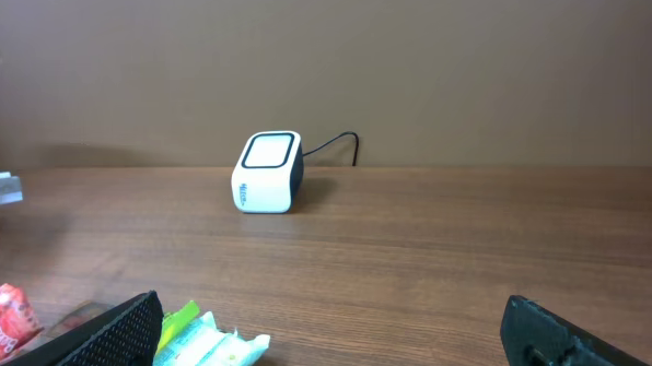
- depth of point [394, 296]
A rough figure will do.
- Approx. 35 centimetres.
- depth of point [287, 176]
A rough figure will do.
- Approx. 50 centimetres.
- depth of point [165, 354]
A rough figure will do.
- Approx. 28 centimetres.
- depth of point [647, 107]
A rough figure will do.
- Approx. 50 centimetres.
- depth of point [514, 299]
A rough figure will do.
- Approx. 9 centimetres.
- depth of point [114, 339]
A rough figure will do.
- Approx. 8 centimetres.
